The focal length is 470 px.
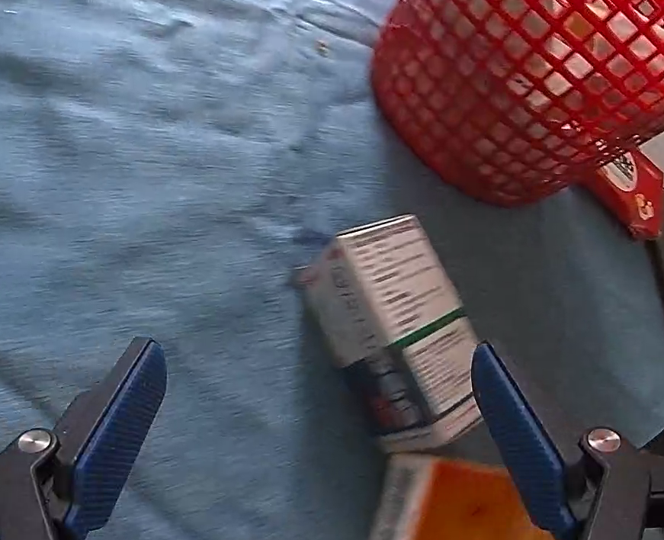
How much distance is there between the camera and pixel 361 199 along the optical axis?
20.8cm

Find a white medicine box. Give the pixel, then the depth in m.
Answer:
(392,313), 0.149 m

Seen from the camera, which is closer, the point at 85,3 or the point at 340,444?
the point at 340,444

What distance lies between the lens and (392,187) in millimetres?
220

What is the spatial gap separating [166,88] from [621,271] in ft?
1.022

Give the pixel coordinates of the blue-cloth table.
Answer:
(19, 168)

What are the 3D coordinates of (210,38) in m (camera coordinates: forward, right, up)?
(0.209, -0.062, 0.115)

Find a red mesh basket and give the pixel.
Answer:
(575, 16)

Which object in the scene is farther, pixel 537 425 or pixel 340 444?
pixel 340 444

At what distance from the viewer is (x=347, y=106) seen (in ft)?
0.757

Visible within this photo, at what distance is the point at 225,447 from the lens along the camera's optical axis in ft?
0.459

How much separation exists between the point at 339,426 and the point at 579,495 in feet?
0.333

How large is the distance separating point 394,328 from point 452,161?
11.6 cm

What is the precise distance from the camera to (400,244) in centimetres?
16.1

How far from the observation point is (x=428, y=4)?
0.609 feet

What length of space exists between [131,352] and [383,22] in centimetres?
27.1

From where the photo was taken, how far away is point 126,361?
0.334 ft

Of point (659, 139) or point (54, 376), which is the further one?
point (659, 139)

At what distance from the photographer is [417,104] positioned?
21.7cm

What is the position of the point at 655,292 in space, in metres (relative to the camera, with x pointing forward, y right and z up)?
(0.307, 0.255, -0.025)
